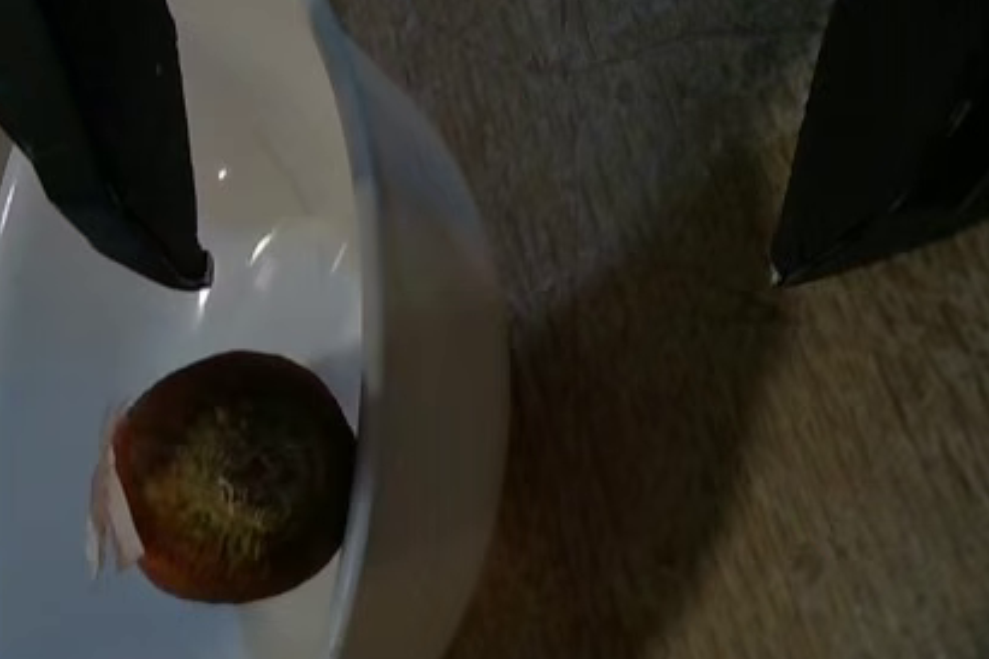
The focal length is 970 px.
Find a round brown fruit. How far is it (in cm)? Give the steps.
Location: (232, 453)
Edges: (212, 359), (269, 595)
Apparent size = √((269 - 212)² + (595 - 359)²) = 243 px
Actual size ≈ 2.5 cm
Depth = focal length × actual size / apparent size = 970 × 2.5 / 243 = 10.0 cm
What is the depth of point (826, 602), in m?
0.111
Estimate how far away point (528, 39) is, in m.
0.160
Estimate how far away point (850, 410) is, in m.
0.111
